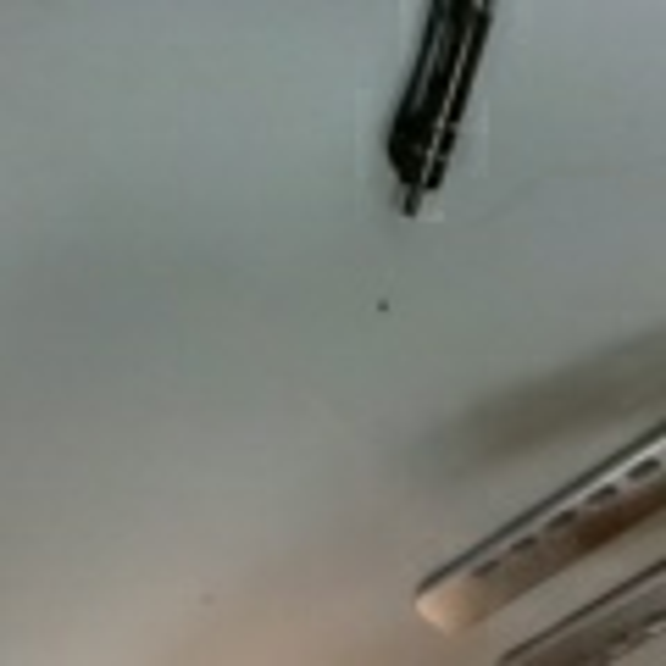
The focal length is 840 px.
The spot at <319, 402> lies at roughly 10 in from the camera.
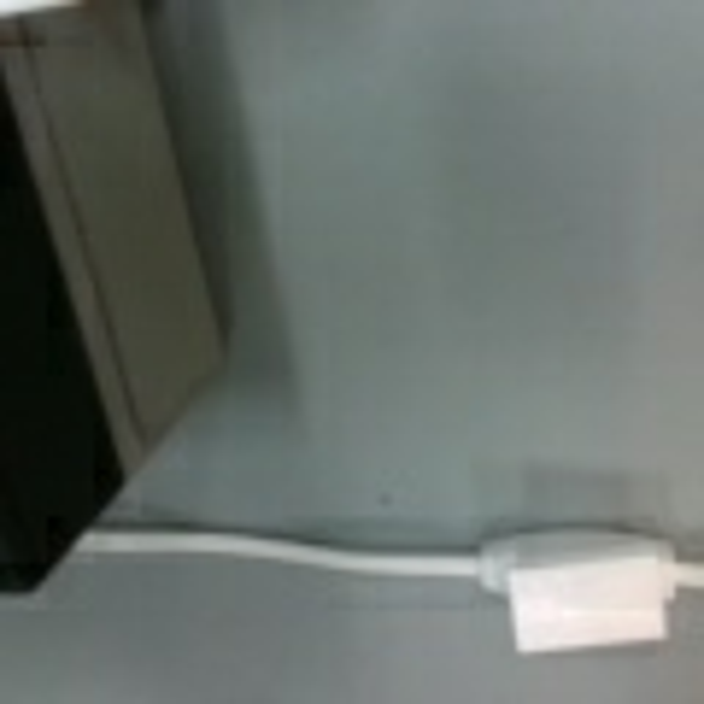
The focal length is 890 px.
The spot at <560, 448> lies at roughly 11 in from the camera.
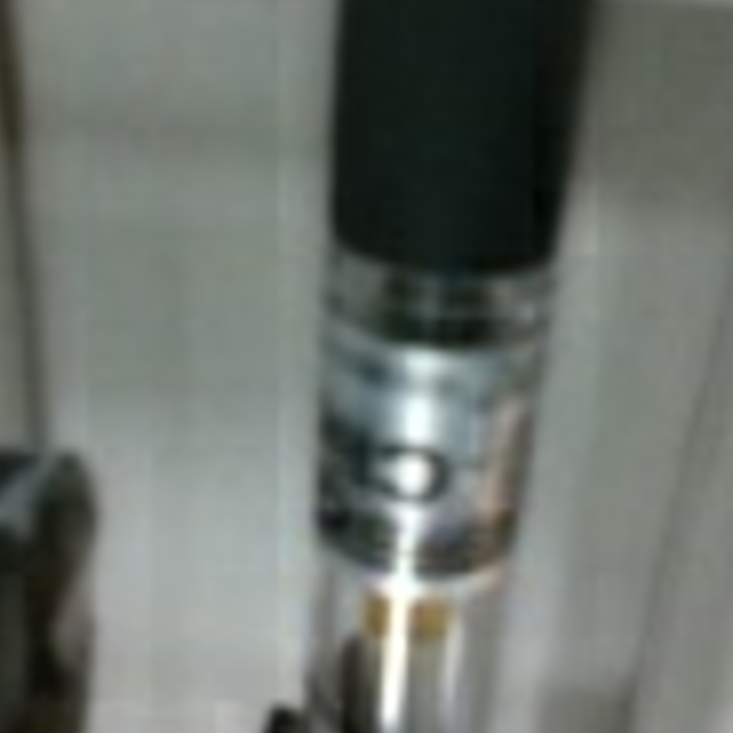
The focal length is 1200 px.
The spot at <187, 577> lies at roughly 4 in from the camera.
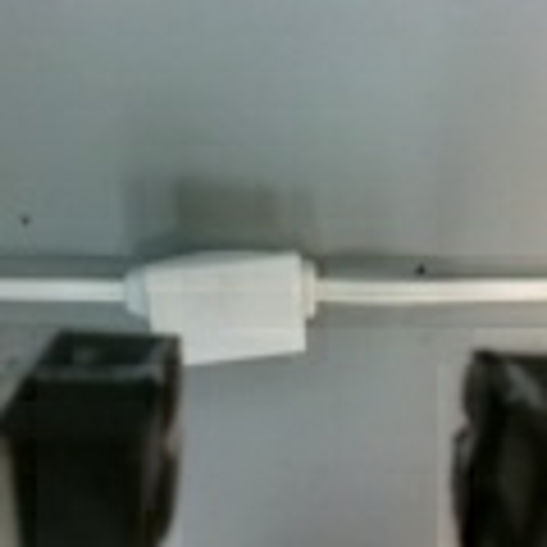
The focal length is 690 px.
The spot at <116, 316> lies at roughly 9 in from the camera.
